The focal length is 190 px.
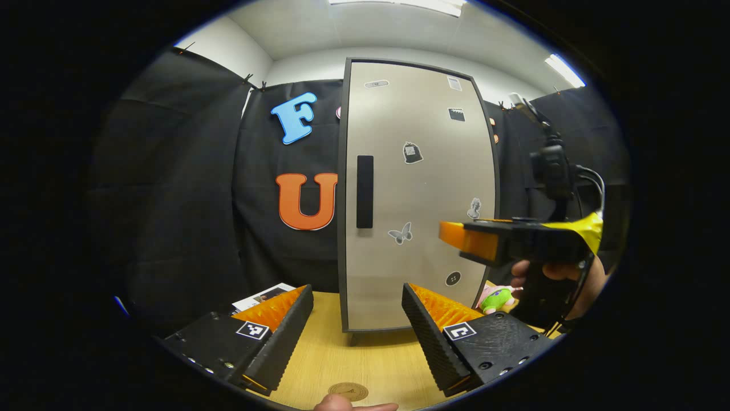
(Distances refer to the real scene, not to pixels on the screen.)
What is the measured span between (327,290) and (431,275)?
602 mm

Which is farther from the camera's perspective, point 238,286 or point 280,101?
point 280,101

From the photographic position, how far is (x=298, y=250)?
778 mm

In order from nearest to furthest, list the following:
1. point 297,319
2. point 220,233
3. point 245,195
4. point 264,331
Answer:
point 264,331, point 297,319, point 220,233, point 245,195

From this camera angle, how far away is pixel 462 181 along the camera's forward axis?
34.5cm

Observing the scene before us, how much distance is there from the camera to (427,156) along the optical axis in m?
0.341

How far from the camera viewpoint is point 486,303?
48.0 centimetres

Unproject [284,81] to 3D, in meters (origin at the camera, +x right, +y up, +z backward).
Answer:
(-0.489, 0.890, -0.801)

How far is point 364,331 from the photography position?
0.357 meters

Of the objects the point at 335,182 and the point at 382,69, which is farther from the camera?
the point at 335,182

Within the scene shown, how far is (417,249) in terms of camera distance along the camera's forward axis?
0.349m

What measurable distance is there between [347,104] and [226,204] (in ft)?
2.423

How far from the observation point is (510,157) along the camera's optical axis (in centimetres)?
86.2

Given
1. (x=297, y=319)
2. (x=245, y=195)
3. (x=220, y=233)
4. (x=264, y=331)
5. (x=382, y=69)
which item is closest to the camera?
(x=264, y=331)

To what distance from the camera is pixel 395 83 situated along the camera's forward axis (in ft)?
1.091

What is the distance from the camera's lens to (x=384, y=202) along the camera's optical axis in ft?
1.123

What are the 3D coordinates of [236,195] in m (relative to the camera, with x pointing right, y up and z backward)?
(-0.629, 0.064, -0.752)

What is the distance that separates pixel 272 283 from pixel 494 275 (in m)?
1.369

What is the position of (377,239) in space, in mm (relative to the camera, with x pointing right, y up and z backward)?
(28, -72, -345)

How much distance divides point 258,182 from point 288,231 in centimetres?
30.9

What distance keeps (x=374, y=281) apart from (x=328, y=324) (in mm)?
376

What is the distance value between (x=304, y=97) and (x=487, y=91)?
128.3cm

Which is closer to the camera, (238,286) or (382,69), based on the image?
(382,69)
